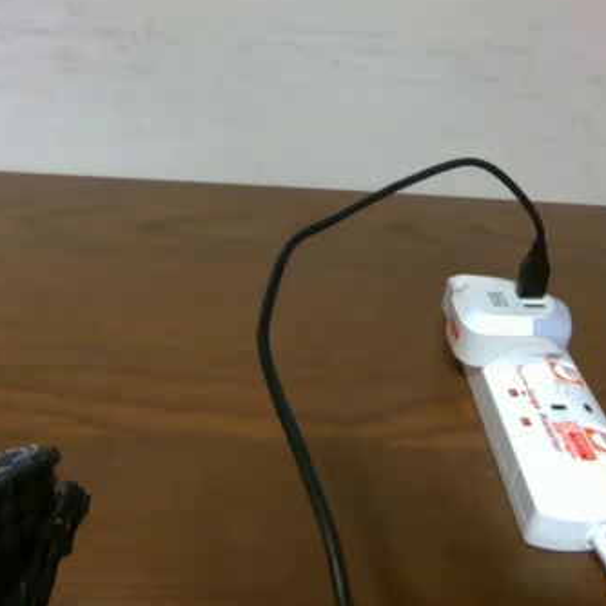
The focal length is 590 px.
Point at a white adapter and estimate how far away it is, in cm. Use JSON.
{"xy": [563, 458], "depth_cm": 28.9}
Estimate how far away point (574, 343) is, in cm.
41.1
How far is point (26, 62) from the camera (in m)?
0.545
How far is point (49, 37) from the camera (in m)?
0.534
